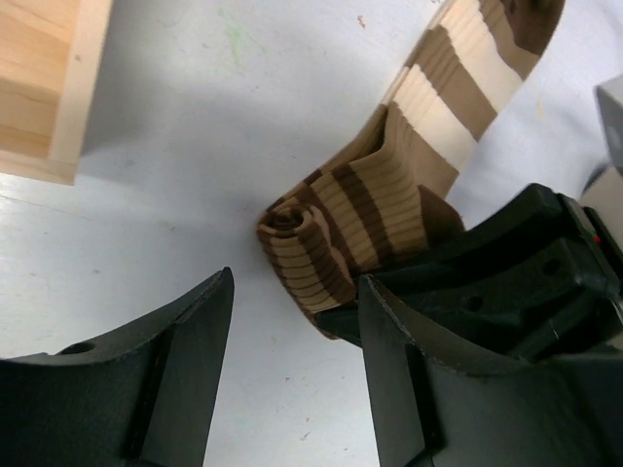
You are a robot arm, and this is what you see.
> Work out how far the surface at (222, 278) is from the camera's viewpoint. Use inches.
5.3
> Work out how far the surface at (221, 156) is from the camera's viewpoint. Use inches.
6.7
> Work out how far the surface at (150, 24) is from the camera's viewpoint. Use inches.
5.5
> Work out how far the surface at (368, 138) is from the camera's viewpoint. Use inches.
7.9
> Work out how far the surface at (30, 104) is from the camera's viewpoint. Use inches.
5.1
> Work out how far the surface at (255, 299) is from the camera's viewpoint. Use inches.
8.0
